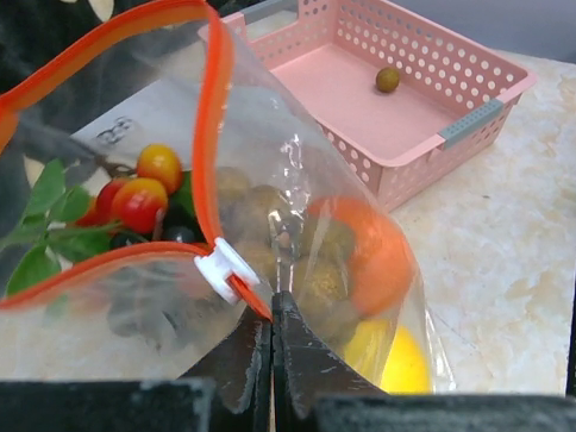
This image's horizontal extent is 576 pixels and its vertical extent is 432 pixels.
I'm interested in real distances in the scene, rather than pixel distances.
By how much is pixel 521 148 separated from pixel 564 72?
0.175 metres

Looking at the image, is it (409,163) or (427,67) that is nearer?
(409,163)

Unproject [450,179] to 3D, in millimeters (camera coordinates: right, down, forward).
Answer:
(164, -37, 479)

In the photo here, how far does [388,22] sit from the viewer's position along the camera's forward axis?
55.9 centimetres

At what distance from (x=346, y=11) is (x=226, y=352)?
59.2 centimetres

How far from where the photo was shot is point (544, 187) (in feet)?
1.544

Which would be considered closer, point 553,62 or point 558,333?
point 558,333

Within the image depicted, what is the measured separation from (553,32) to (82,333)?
69.7cm

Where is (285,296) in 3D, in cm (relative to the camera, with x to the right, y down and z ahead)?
(-0.1, 2.5, 14.0)

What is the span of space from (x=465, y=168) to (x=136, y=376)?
1.226 feet

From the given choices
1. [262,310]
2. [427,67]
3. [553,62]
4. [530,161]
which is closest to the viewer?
[262,310]

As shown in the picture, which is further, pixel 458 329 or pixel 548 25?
pixel 548 25

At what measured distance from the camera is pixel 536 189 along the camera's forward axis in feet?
1.536

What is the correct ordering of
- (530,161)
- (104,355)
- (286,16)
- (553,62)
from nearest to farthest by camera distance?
1. (104,355)
2. (530,161)
3. (286,16)
4. (553,62)

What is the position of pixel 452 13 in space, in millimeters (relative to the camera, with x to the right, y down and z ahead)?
(235, -288, 686)

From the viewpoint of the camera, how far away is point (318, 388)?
0.251 ft

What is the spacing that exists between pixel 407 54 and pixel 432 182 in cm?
18.1

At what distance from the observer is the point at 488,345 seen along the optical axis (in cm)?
35.8

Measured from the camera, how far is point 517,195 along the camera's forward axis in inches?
18.24

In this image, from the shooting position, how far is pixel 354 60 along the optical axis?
621 millimetres

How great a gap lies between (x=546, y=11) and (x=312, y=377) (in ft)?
2.367

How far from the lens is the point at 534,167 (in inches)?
19.30

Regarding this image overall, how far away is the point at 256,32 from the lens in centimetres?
56.6
